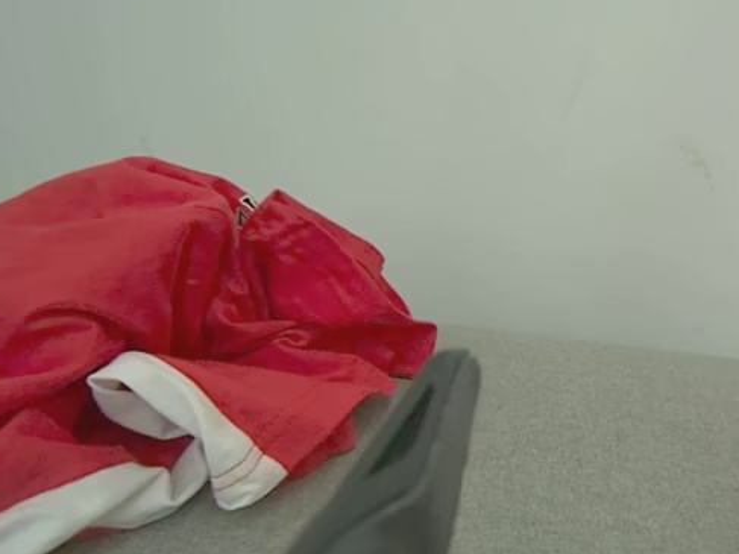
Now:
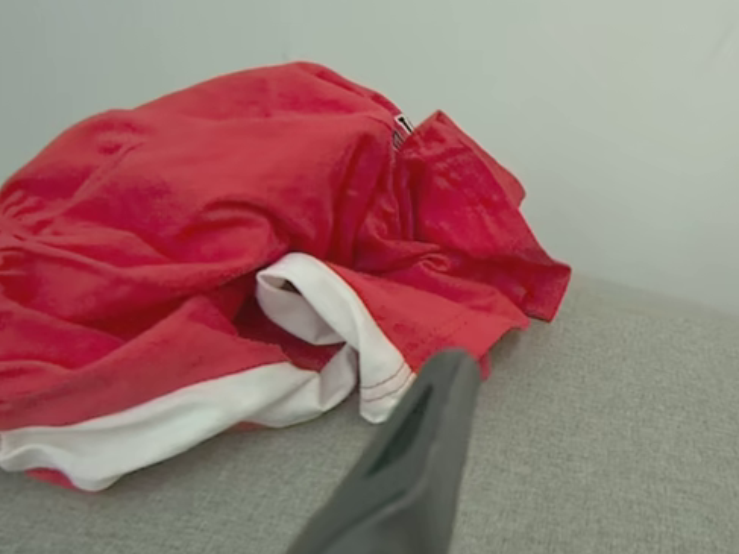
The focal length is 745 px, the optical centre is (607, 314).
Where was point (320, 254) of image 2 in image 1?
[158, 348]
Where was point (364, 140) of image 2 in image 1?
[195, 229]
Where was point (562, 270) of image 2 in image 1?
[427, 328]
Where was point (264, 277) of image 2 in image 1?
[95, 380]
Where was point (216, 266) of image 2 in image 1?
[43, 376]
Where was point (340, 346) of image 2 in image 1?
[189, 438]
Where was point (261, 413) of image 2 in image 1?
[108, 517]
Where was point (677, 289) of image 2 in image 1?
[574, 326]
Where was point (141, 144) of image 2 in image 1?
out of view
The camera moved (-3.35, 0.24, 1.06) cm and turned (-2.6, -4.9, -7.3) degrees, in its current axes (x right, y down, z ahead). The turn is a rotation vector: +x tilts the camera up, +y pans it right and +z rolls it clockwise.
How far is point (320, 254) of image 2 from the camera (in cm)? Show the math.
Same point in image 1: (158, 348)
Lens distortion: small
Corrected for the turn = (158, 348) rotated by (2.6, 4.9, 7.3) degrees = (242, 263)
Parallax in x = 242 - 320 = -78 px
Pixels from centre = 242 - 607 = -365 px
Depth = (focal length × move right - pixels from centre × move ahead) / parallax = (745 × (-3.35) - (-365) × 1.06) / (-78) = (-2495.75 - (-386.9)) / (-78) = -2108.85 / (-78) = 27.0 cm
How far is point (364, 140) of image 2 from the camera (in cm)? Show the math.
Same point in image 1: (195, 229)
Lens distortion: small
Corrected for the turn = (195, 229) rotated by (2.6, 4.9, 7.3) degrees = (287, 153)
Parallax in x = 287 - 364 = -77 px
Pixels from centre = 287 - 607 = -320 px
Depth = (focal length × move right - pixels from centre × move ahead) / parallax = (745 × (-3.35) - (-320) × 1.06) / (-77) = (-2495.75 - (-339.2)) / (-77) = -2156.55 / (-77) = 28.0 cm
